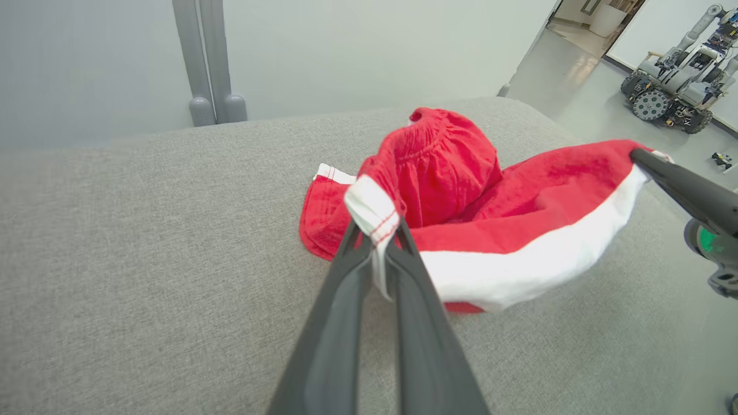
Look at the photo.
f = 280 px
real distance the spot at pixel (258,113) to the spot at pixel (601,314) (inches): 27.1
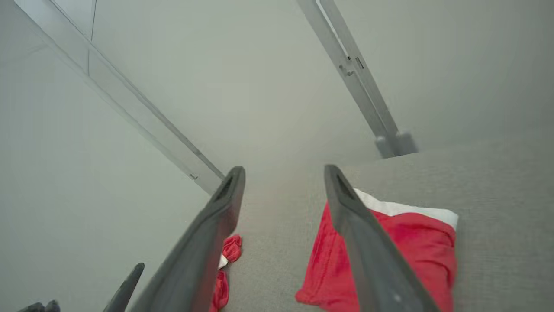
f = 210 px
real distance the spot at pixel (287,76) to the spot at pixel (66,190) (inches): 35.2
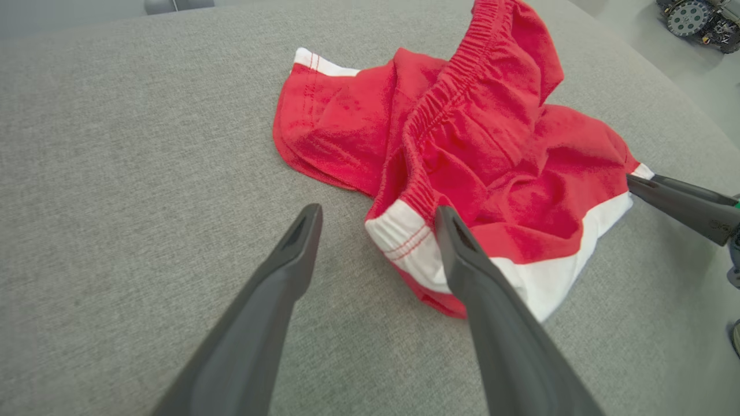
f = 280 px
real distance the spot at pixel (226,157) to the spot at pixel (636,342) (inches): 11.1
